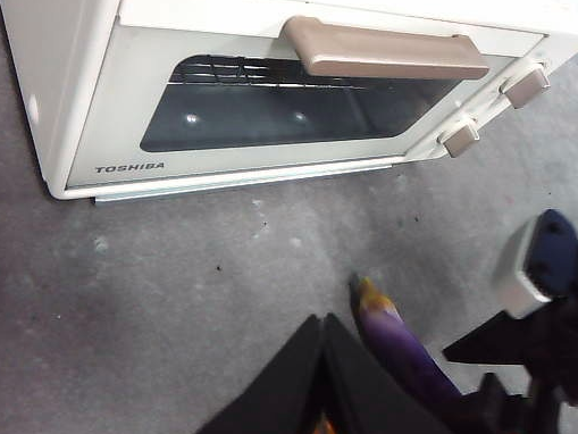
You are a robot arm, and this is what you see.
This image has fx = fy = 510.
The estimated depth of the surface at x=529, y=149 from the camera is 66.0 centimetres.
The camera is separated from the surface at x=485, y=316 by 47.9 centimetres.
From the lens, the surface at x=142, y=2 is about 19.8 centimetres away.
